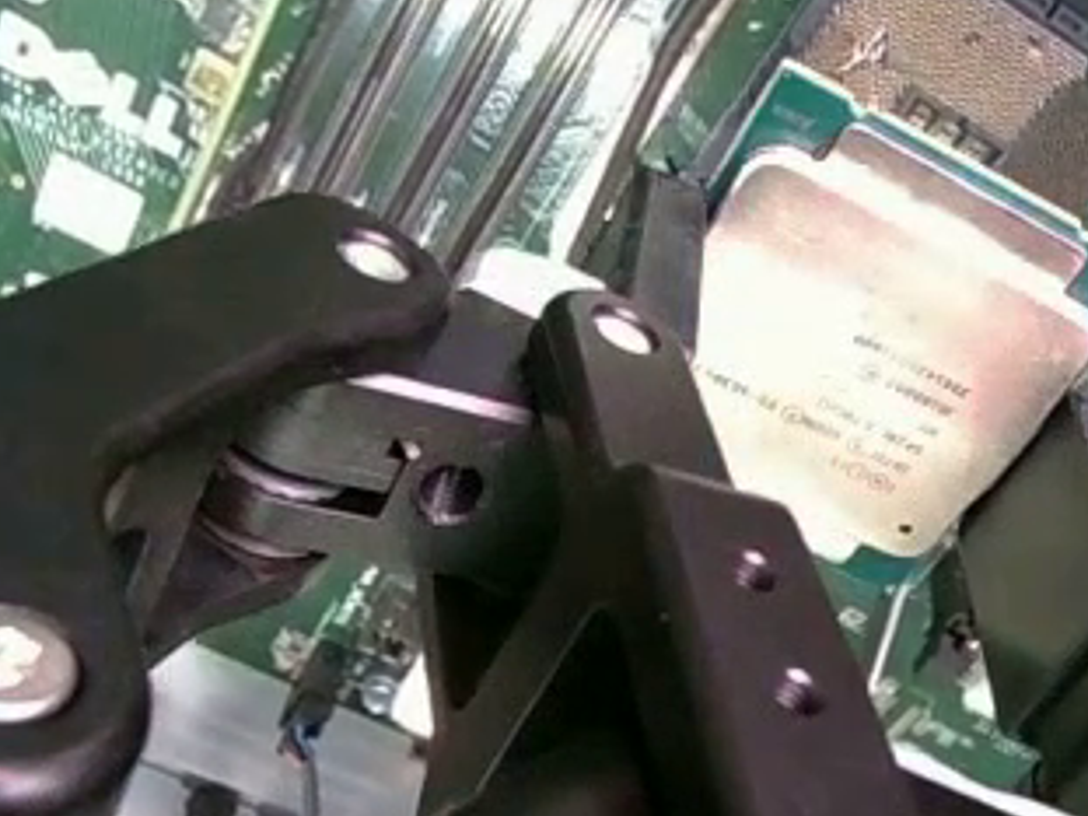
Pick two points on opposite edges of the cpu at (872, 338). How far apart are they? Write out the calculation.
Actual span ~ 4.2 cm
Opposite edges: (704, 236), (1033, 437)
Apparent span = sqrt((1033 - 704)**2 + (437 - 236)**2) = 386 px
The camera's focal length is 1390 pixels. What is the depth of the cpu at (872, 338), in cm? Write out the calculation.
Depth = focal length * actual span / apparent span = 1390 * 4.2 / 386 = 15.1 cm
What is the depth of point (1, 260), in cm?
20.1
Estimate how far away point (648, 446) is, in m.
0.10
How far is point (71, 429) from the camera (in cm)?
7.4
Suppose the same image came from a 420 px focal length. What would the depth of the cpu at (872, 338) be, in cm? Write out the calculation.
Depth = focal length * actual span / apparent span = 420 * 4.2 / 386 = 4.6 cm
